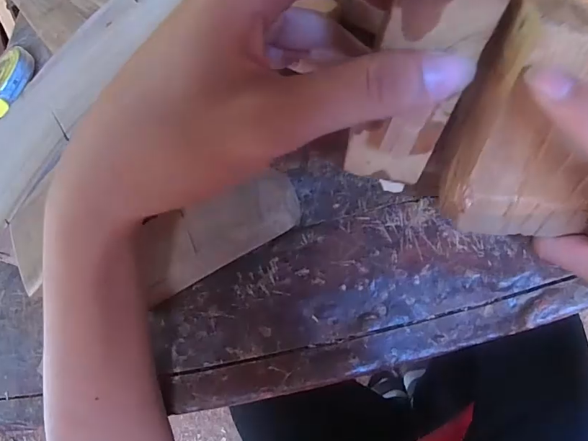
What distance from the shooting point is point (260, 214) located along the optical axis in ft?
0.764

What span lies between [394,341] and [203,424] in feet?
3.382

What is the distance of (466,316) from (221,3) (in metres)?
0.200

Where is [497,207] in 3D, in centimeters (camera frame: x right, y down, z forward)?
(8.6, -0.6, 17.5)

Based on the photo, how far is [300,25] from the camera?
0.582 feet

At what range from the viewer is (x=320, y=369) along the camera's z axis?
0.752 ft

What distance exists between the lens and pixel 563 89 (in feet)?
0.336

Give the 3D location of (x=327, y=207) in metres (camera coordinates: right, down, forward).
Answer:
(0.020, -0.007, 0.260)

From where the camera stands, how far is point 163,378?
0.801ft

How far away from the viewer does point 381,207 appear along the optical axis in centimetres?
24.8

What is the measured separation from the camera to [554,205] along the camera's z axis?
17.1cm

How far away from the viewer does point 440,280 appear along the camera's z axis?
0.756 ft

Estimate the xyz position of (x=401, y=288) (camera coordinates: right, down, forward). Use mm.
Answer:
(58, 37, 236)

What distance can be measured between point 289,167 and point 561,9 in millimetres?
184

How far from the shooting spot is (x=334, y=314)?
0.239 m
